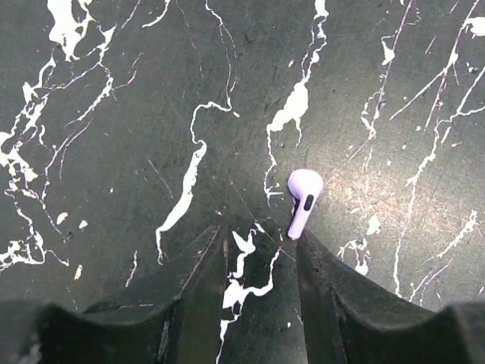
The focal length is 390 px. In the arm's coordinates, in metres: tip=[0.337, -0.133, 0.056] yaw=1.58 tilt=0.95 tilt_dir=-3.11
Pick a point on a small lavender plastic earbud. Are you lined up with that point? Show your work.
Small lavender plastic earbud: pixel (306, 185)
Spot straight below the gripper: (264, 234)
Offset right in the image ~ 0.019 m
Offset up in the image ~ 0.022 m
Image right, in the arm's axes = (cos(yaw), sin(yaw)) = (cos(1.58), sin(1.58)) = (-0.009, 1.000)
Image up, in the arm's axes = (-sin(yaw), cos(yaw)) = (-1.000, -0.009)
Move = offset right * image right + offset up * image up = 0.019 * (-0.009, 1.000) + 0.022 * (-1.000, -0.009) = (-0.022, 0.019) m
Goal = tip + move = (0.337, -0.133) + (-0.022, 0.019) = (0.315, -0.114) m
Distance to move = sqrt((-0.022)**2 + 0.019**2) = 0.029 m
Lined up (within 0.02 m)? 0.029 >= 0.02, so no
